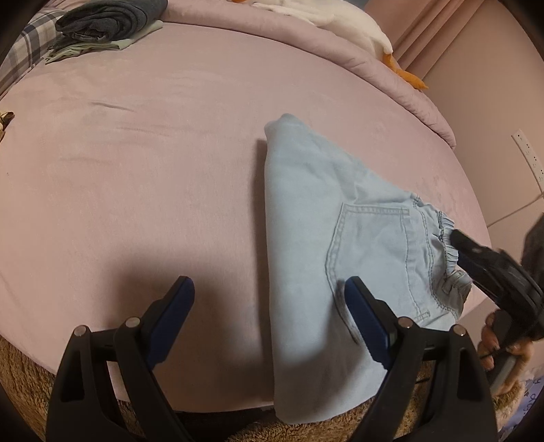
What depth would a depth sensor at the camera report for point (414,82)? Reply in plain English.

The depth of point (414,82) is 59.5 cm.

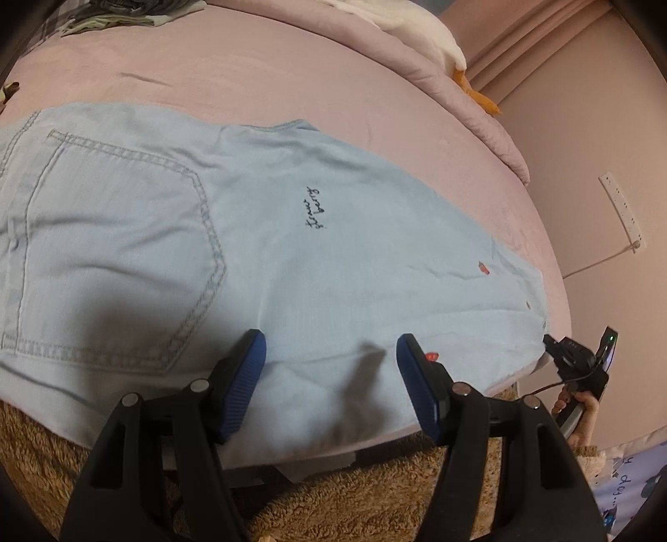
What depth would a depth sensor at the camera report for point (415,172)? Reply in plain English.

The depth of point (415,172) is 25.3 cm.

